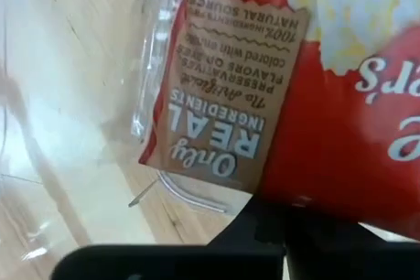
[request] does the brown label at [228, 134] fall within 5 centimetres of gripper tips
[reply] yep
